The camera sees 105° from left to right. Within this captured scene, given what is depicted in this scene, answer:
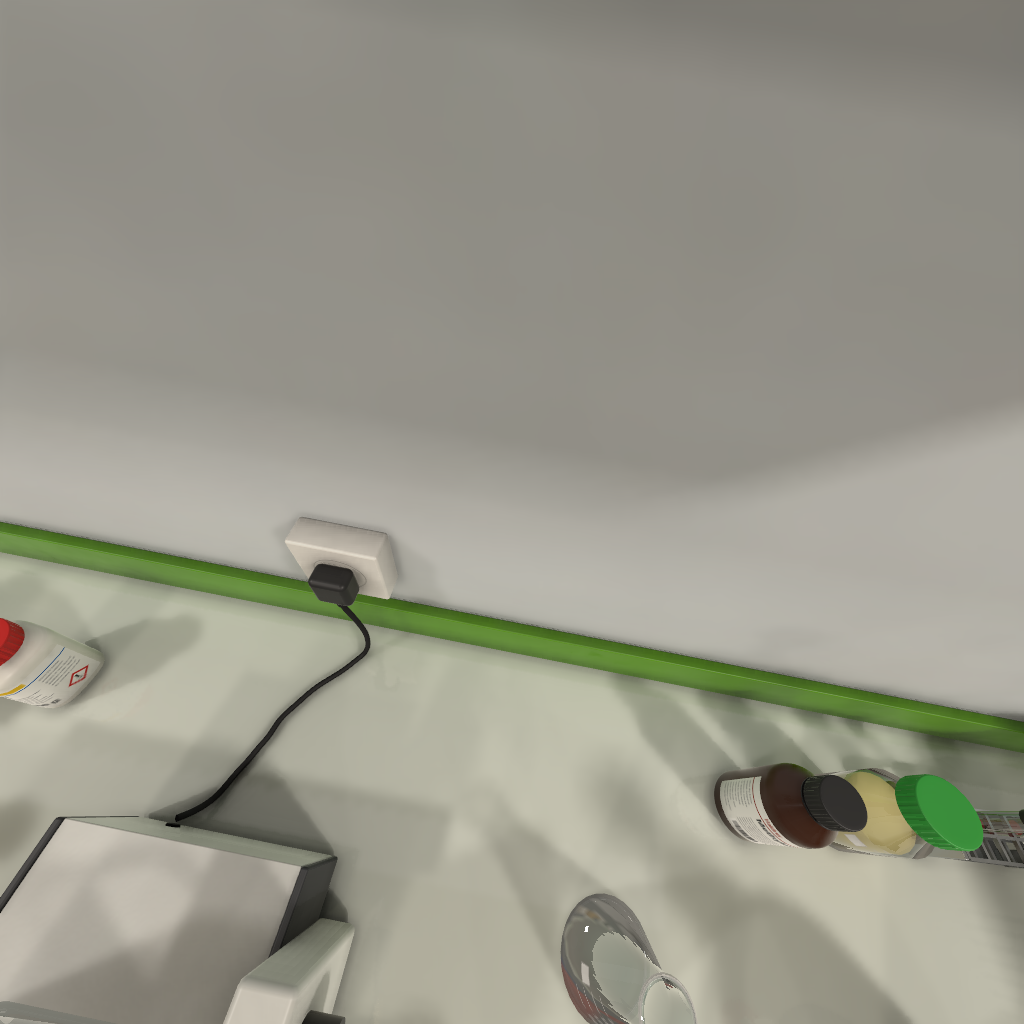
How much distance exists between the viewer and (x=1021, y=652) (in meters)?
0.351

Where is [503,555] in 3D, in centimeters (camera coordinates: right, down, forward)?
(-0.8, 4.0, 36.1)

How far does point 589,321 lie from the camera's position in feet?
0.609

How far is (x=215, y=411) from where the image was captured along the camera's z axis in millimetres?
273

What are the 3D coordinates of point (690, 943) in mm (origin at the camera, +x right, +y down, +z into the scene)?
(168, 407, 370)

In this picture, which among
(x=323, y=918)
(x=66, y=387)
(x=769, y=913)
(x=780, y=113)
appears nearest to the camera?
(x=780, y=113)

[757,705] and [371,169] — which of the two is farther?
[757,705]

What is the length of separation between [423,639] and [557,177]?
48.9 cm

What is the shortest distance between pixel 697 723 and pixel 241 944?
1.554 feet

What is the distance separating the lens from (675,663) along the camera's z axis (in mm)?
460

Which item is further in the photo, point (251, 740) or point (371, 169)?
point (251, 740)

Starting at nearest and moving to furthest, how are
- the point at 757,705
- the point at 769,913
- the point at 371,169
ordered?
1. the point at 371,169
2. the point at 769,913
3. the point at 757,705

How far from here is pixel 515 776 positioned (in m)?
0.434

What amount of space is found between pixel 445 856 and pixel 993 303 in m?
0.548

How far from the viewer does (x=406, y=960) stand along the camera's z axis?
0.344 metres

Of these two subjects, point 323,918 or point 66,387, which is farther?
point 323,918

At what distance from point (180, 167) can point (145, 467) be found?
0.899 feet

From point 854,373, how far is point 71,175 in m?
0.365

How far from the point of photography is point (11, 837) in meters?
0.363

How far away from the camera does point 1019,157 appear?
0.125 m

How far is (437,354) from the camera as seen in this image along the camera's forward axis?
0.694 feet

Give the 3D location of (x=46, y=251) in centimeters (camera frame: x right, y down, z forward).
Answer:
(-23.9, -13.4, 20.1)

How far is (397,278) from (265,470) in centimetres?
21.1
